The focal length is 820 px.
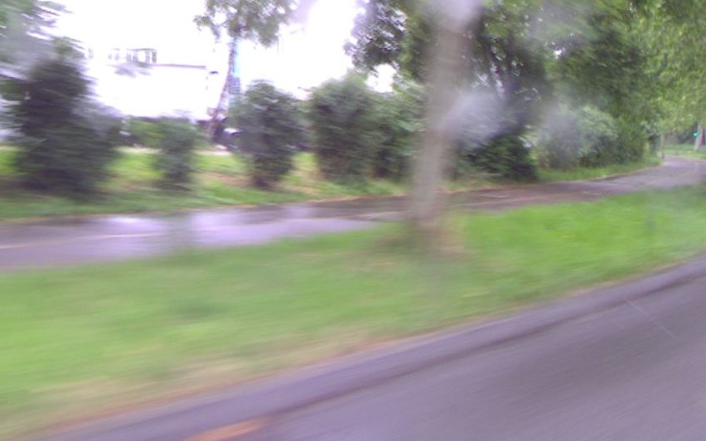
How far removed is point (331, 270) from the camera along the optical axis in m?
8.80

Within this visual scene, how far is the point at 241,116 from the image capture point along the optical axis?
57.7 ft

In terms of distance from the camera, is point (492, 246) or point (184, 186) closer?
point (492, 246)

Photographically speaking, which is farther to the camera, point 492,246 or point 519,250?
point 492,246

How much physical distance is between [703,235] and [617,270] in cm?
431

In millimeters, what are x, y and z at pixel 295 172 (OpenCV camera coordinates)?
(-1392, -1096, 19847)

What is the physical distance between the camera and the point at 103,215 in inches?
522

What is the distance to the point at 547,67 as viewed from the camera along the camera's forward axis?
89.5 ft

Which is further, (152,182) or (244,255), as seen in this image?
(152,182)

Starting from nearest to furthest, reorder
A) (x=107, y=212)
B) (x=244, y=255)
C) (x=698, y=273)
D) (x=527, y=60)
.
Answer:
1. (x=244, y=255)
2. (x=698, y=273)
3. (x=107, y=212)
4. (x=527, y=60)

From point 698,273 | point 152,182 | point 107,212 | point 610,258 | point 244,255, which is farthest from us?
point 152,182

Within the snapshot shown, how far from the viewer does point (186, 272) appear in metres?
8.19

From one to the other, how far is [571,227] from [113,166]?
7782mm

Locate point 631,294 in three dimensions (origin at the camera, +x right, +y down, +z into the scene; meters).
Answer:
(2.81, 0.72, 9.46)

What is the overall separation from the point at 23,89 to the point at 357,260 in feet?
25.3

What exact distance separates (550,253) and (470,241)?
92 cm

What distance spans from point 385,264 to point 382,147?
44.5 feet

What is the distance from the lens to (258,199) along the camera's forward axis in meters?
16.6

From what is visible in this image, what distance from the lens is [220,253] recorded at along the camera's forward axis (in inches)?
372

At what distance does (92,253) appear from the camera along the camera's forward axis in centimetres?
967

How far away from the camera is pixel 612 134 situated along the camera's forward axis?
38738 millimetres

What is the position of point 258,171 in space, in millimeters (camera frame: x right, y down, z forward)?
(-2127, -1056, 18519)

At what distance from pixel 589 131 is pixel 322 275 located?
2911cm
